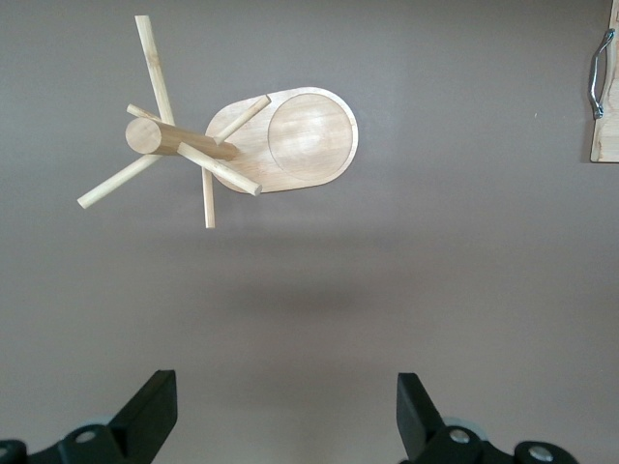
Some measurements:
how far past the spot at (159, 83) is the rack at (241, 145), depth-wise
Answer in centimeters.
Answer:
about 24.5 cm
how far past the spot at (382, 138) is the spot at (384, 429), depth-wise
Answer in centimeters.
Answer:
about 8.3 cm
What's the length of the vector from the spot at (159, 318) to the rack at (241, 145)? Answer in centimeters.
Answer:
about 29.4 cm
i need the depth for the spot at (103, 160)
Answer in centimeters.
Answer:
about 53.5 cm
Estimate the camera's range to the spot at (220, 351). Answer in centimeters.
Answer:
about 58.9 cm
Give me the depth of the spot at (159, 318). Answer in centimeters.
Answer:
about 57.8 cm
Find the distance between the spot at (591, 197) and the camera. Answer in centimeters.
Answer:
about 55.4 cm
